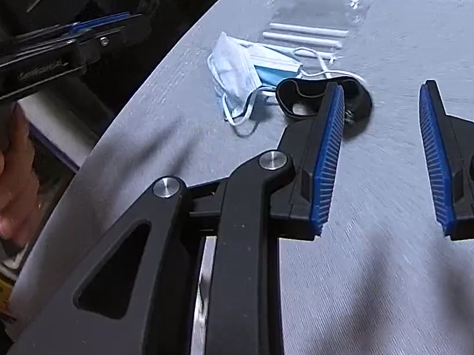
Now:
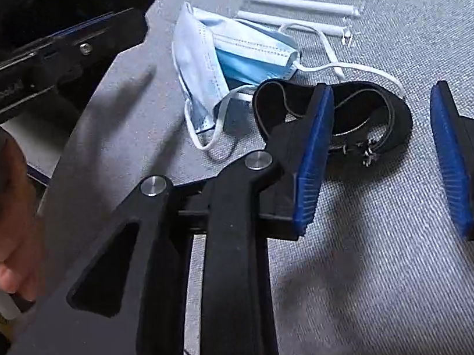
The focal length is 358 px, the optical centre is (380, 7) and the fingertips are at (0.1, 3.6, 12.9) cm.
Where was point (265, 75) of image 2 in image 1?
[283, 78]
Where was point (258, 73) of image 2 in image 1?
[276, 78]
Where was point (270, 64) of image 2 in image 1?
[286, 71]
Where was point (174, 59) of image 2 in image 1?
[214, 70]
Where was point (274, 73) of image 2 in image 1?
[289, 76]
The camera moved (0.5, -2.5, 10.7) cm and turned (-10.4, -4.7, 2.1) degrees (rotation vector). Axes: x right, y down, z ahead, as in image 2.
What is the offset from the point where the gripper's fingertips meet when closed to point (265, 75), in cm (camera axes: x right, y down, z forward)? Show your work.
Match in image 1: (283, 78)
Lens distortion: small
With the camera's turn undone = (283, 78) rotated by (10.4, 4.7, -2.1) degrees = (317, 14)
Parallax in y = 14 − 75 = -61 px
Pixels from centre = 14 − 7 = 7 px
Depth = (focal length × move down − pixels from centre × move ahead) / parallax = (358 × (-2.5) − 7 × 10.7) / (-61) = (-895 − 74.9) / (-61) = -969.9 / (-61) = 15.9 cm
Right of the camera ≈ -5.4 cm
Down from the camera ≈ 3.2 cm
From the fingertips = (right, down, depth) − fingertips = (-5.4, 3.2, 15.9) − (0.1, 3.6, 12.9) = (-5.5, -0.4, 3.0) cm
Between the fingers? no
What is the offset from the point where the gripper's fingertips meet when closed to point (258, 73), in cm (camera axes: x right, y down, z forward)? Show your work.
Match in image 1: (276, 78)
Lens distortion: small
With the camera's turn undone = (276, 78) rotated by (10.4, 4.7, -2.1) degrees = (310, 14)
Parallax in y = 14 − 73 = -59 px
Pixels from centre = 14 − 7 = 7 px
Depth = (focal length × move down − pixels from centre × move ahead) / parallax = (358 × (-2.5) − 7 × 10.7) / (-59) = (-895 − 74.9) / (-59) = -969.9 / (-59) = 16.4 cm
Right of the camera ≈ -5.9 cm
Down from the camera ≈ 3.2 cm
From the fingertips = (right, down, depth) − fingertips = (-5.9, 3.2, 16.4) − (0.1, 3.6, 12.9) = (-6.0, -0.4, 3.5) cm
Between the fingers? no
